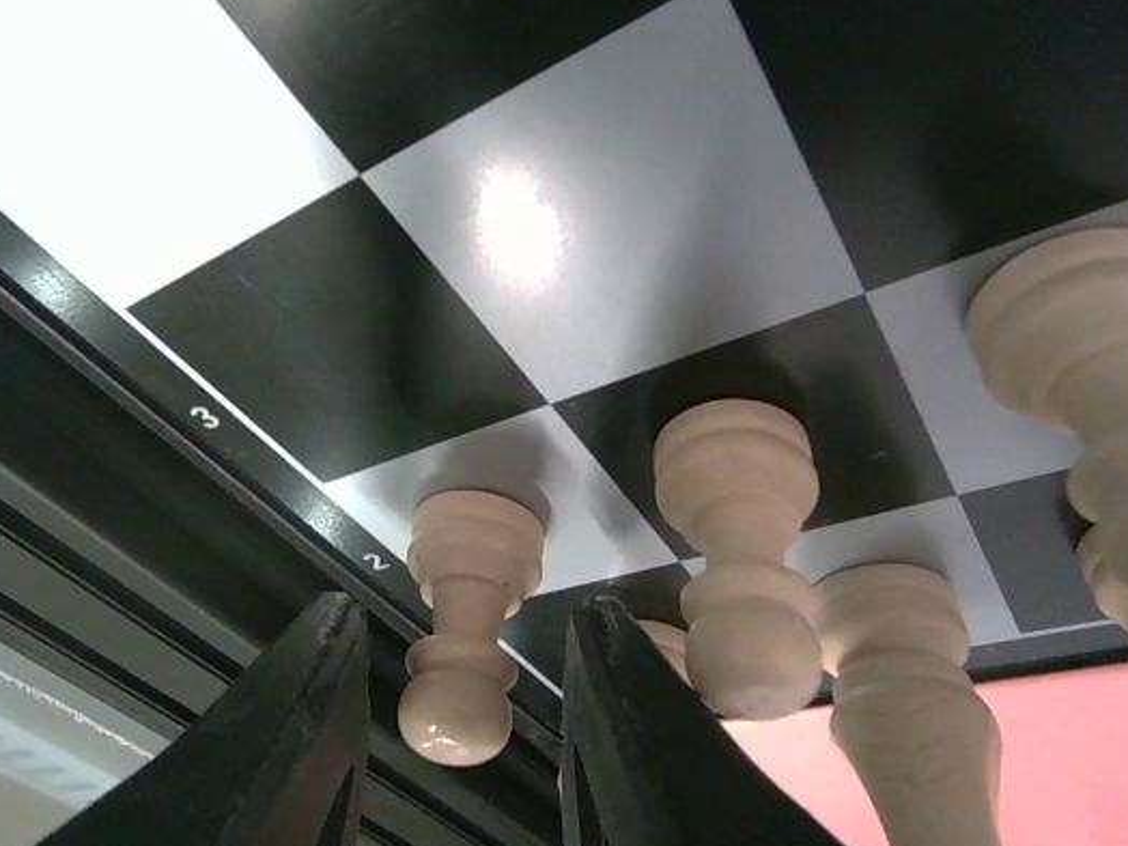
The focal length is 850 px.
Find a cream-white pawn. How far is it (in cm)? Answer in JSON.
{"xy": [735, 463], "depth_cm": 8.0}
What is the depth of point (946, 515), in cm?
9.2
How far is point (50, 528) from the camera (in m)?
0.150
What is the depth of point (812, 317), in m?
0.075
